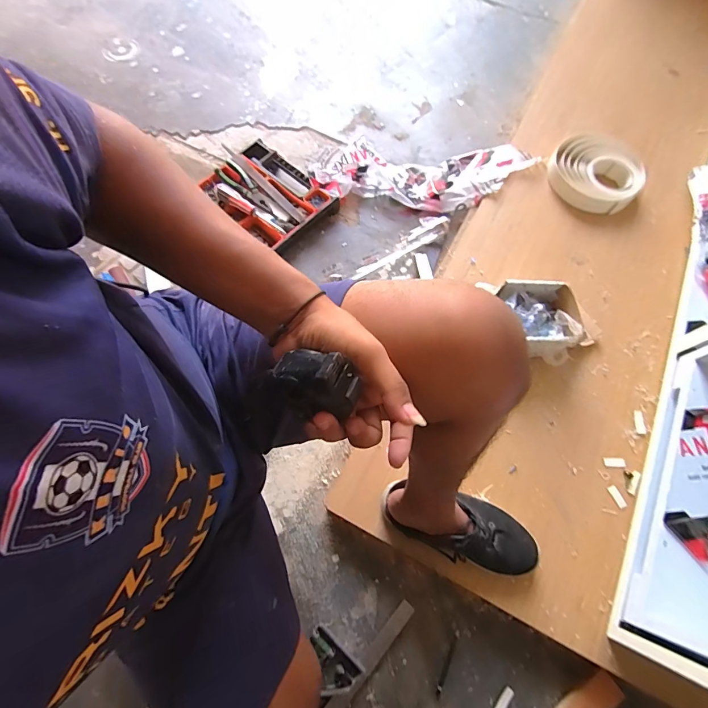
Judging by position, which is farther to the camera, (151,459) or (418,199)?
(418,199)

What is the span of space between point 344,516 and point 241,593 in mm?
254

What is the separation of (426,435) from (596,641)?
0.550 m

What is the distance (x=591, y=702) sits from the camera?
0.645 m

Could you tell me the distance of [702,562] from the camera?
0.570 m

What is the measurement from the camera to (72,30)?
130.5 cm

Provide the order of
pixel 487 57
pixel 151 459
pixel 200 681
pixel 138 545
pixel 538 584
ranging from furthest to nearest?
pixel 487 57
pixel 538 584
pixel 200 681
pixel 138 545
pixel 151 459

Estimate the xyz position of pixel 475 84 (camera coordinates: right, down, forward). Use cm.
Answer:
(37.5, -83.2, 120.5)

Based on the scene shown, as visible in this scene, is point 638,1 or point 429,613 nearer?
point 429,613

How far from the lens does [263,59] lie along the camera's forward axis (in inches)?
48.16

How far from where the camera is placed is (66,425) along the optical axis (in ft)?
0.517

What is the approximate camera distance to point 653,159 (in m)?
1.071

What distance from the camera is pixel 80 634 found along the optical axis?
22.9cm

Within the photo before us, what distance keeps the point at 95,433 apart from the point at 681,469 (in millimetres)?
802

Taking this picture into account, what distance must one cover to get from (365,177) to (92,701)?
1163mm

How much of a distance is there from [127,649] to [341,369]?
1.371ft

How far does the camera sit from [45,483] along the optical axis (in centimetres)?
15.0

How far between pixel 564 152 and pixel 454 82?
0.450 m

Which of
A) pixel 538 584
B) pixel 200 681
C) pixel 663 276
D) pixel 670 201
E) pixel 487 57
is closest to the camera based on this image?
pixel 200 681

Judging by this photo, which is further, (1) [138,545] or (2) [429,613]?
(2) [429,613]

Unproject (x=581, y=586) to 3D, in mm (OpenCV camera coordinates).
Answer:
(386, 394, 661)

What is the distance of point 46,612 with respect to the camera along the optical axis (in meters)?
0.174

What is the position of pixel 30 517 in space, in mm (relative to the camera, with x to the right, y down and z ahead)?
(-123, 62, 148)
